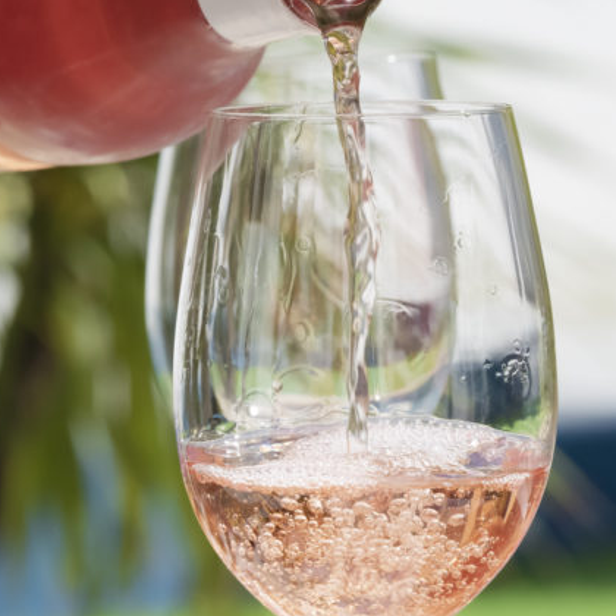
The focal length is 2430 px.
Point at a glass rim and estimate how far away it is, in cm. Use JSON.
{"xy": [367, 112], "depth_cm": 50.6}
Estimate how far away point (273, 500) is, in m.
0.515
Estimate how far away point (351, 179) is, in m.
0.506
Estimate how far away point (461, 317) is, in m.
0.516
